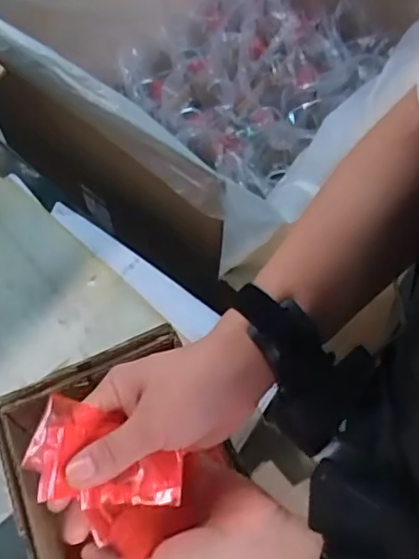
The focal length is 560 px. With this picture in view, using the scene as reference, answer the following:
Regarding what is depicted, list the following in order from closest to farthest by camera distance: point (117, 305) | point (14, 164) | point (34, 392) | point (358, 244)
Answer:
point (358, 244), point (34, 392), point (117, 305), point (14, 164)

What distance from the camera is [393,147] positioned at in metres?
0.35

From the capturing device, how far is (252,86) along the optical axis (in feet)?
2.83

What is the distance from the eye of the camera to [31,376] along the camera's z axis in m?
0.53

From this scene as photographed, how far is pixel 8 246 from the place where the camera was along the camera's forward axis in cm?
57.6

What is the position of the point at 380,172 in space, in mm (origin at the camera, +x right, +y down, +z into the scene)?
(108, -68, 352)

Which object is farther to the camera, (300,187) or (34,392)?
(300,187)

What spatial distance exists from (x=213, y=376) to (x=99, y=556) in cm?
13.1

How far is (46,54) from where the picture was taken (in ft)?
1.65

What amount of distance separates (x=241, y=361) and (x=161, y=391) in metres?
0.05

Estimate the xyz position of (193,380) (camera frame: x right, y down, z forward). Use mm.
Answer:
(-10, 59, 348)

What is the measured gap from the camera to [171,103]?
851 millimetres

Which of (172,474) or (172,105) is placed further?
(172,105)

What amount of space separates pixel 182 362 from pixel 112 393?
48 mm

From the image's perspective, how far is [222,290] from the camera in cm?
64.4

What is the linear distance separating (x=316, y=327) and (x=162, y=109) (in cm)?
57.4

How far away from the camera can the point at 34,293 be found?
557 millimetres

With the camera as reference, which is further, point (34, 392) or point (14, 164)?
point (14, 164)

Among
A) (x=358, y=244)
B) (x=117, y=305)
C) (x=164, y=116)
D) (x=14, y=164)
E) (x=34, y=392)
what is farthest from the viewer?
(x=164, y=116)

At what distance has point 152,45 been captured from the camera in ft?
2.85

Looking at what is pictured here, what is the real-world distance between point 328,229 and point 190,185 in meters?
0.16

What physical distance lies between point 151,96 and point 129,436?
680 millimetres

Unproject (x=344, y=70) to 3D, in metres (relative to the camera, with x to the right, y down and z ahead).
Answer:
(0.209, -0.323, 0.837)
